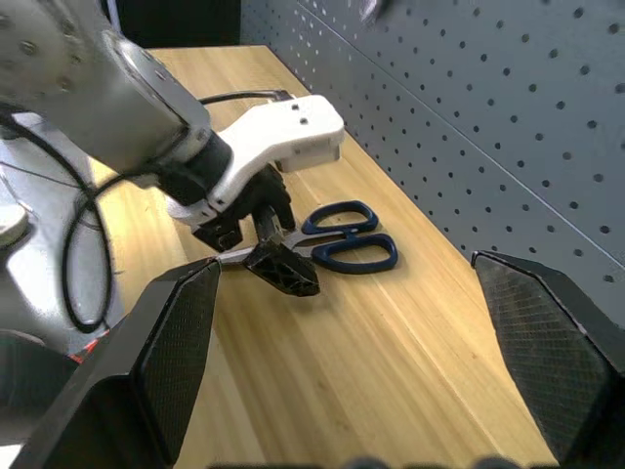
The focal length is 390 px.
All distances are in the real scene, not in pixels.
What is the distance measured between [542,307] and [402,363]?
0.701ft

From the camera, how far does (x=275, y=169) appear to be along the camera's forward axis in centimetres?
27.9

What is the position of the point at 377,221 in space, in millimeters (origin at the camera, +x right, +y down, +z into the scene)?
(66, -13, 364)

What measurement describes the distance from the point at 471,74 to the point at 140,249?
31.2 centimetres

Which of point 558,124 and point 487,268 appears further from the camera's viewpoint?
point 558,124

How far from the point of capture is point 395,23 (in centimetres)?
37.3

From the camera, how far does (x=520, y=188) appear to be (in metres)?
0.310

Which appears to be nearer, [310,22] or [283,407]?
[283,407]

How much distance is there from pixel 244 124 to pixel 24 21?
129 mm

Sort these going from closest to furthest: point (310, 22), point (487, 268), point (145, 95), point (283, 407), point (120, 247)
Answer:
point (487, 268)
point (145, 95)
point (283, 407)
point (120, 247)
point (310, 22)

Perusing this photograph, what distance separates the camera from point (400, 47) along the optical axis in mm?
377

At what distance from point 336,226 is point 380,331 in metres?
0.108

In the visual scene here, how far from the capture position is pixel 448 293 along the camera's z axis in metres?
0.323

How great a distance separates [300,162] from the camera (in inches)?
10.44

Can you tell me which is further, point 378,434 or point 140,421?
point 378,434

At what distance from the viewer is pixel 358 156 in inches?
17.16

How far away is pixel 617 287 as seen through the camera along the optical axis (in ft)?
0.877

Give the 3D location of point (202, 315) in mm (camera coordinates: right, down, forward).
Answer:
(-25, 19, 91)

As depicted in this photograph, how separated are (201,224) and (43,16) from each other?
0.464 feet

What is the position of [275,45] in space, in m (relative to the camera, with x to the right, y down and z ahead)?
(-0.052, -0.308, 0.616)

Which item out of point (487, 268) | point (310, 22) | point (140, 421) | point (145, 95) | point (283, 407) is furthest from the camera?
point (310, 22)

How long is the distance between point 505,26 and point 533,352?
0.941ft

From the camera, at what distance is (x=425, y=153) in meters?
0.394
